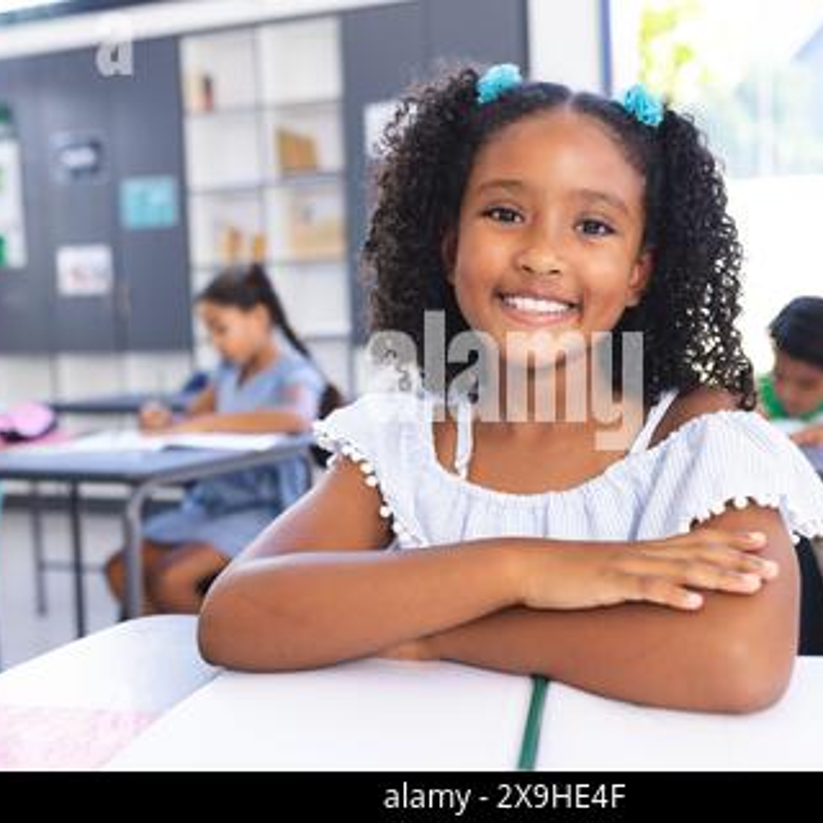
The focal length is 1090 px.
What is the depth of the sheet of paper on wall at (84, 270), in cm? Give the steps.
Opposite edges: (55, 270), (113, 270)
Actual size ≈ 28.7 cm
Size in pixels = 113 − 55 = 58 px
Distance = focal length × actual size ÷ size in pixels = 1090 × 28.7 ÷ 58 = 539.4 cm
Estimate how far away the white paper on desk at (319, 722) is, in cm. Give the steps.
Opposite edges: (152, 725), (523, 725)
Actual size ≈ 23.4 cm
Size in pixels = 523 − 152 = 371 px
Distance = focal length × actual size ÷ size in pixels = 1090 × 23.4 ÷ 371 = 68.7 cm
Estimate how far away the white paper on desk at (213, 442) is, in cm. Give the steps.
Opposite edges: (158, 443), (281, 442)
Actual size ≈ 30.9 cm
Size in pixels = √((281 − 158)² + (443 − 442)²) = 123 px
Distance = focal length × actual size ÷ size in pixels = 1090 × 30.9 ÷ 123 = 273.8 cm
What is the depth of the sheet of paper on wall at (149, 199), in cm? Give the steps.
Opposite edges: (119, 202), (180, 202)
Actual size ≈ 29.8 cm
Size in pixels = 180 − 119 = 61 px
Distance = focal length × actual size ÷ size in pixels = 1090 × 29.8 ÷ 61 = 532.5 cm
